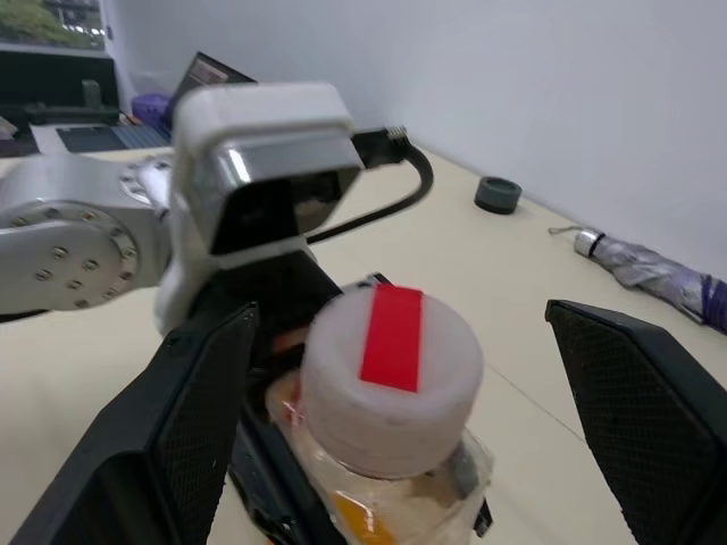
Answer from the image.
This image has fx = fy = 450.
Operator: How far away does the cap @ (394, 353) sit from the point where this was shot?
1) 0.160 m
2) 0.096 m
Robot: 2
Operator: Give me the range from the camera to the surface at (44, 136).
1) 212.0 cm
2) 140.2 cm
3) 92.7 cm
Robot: 3
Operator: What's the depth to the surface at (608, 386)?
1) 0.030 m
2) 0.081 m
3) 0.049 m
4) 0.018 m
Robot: 2
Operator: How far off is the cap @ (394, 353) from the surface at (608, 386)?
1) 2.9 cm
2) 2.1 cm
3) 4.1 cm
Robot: 3
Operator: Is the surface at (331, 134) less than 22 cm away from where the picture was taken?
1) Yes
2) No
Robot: 1
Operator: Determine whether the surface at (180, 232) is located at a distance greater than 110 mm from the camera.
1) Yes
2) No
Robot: 1
